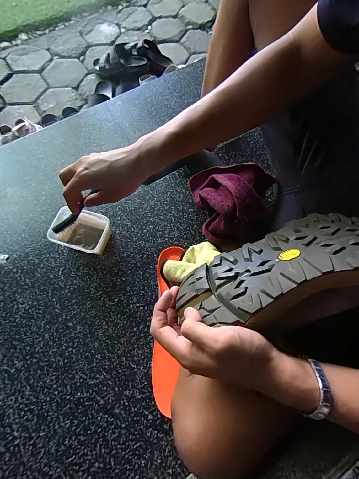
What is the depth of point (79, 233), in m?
0.44
